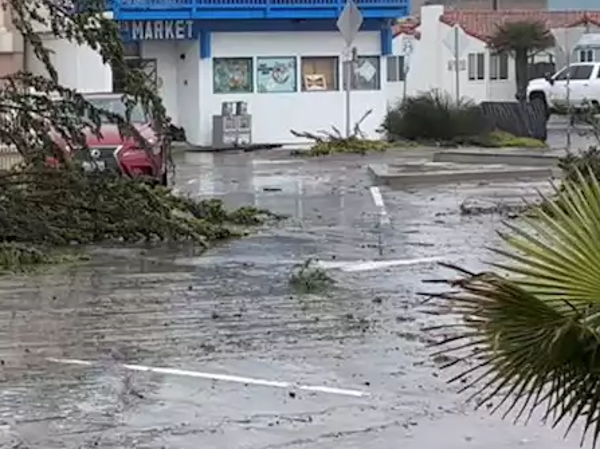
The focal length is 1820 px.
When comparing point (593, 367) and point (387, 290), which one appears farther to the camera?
point (387, 290)

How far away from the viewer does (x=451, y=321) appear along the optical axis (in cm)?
1302

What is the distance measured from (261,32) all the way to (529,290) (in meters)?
39.2

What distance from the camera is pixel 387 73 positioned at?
155ft

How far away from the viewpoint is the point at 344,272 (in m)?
16.6

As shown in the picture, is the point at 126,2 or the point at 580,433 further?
the point at 126,2

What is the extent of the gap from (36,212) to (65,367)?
663cm

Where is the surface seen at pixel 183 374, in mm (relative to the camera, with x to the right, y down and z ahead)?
(-717, 925, 11215)

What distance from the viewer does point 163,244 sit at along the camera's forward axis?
1895cm

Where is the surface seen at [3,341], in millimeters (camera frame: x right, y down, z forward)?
(-2025, 803, 12360)

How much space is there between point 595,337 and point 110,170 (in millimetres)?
12862

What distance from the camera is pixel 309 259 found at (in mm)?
17572

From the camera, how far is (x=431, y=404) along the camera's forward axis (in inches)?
413

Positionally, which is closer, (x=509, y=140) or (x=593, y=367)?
(x=593, y=367)

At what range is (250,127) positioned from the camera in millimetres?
43330

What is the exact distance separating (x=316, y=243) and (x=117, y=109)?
10.9 meters

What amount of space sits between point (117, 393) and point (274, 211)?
13313mm

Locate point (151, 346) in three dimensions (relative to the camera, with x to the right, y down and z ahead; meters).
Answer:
(-1.00, 0.83, 12.28)

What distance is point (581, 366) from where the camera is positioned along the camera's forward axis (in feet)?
19.3

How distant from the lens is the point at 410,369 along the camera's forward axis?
38.0 feet

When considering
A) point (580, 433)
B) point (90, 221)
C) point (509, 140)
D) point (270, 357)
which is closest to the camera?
point (580, 433)

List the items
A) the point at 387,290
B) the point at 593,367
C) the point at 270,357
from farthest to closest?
1. the point at 387,290
2. the point at 270,357
3. the point at 593,367

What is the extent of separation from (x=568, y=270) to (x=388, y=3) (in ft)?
133
